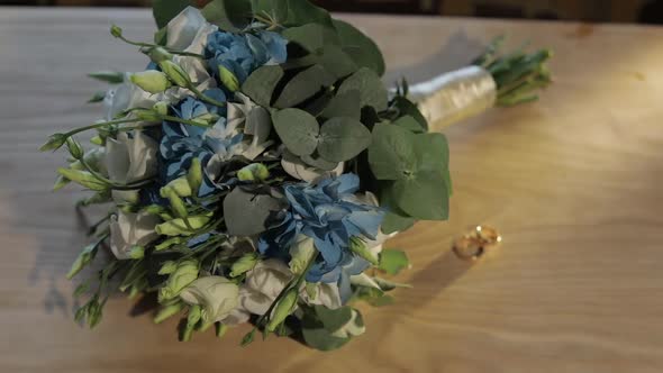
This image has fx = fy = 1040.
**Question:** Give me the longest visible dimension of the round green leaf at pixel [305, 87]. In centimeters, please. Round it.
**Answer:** My estimate is 4 centimeters.

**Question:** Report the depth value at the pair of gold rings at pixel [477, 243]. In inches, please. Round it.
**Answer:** Approximately 35 inches.

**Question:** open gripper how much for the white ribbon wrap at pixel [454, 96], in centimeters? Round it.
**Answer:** It measures about 5 centimeters.

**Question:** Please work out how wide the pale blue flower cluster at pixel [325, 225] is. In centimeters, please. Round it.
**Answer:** Somewhere near 8 centimeters.

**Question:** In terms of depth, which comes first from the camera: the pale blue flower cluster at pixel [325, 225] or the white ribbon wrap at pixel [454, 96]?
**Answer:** It's the pale blue flower cluster.

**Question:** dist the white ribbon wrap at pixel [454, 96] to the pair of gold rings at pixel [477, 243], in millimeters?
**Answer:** Best guess: 159 millimeters.

